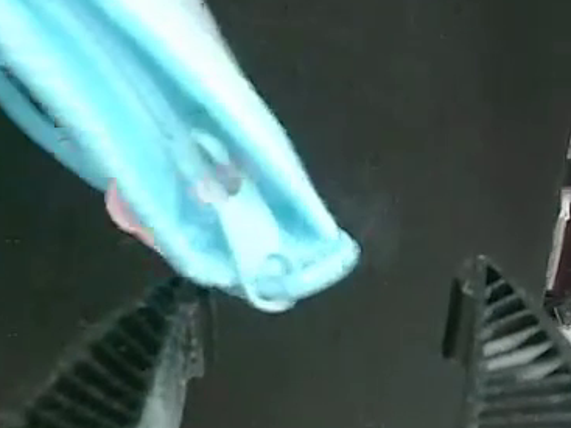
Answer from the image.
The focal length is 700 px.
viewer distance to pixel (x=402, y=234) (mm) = 424
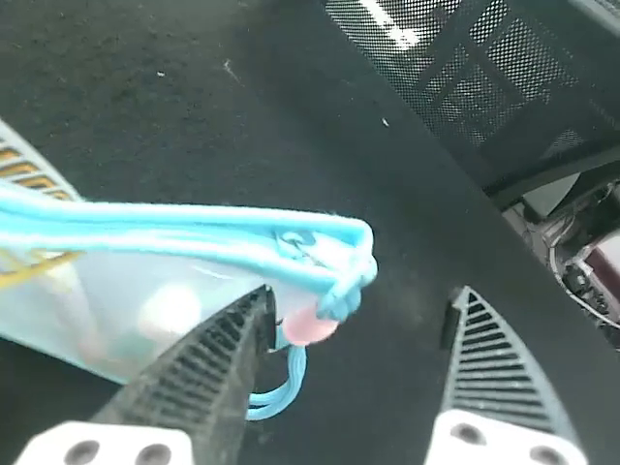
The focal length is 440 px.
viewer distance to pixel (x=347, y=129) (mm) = 461
